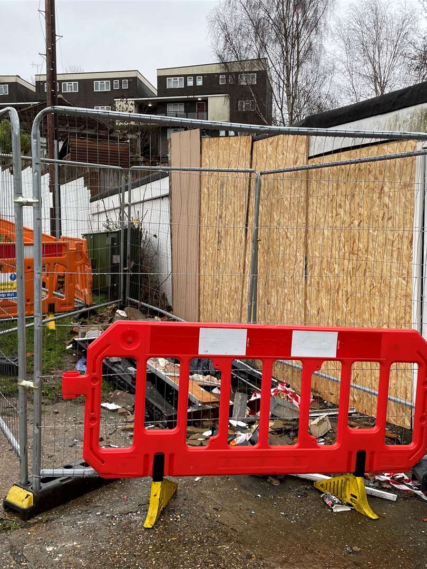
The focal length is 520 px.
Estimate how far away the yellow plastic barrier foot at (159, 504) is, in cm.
322.3
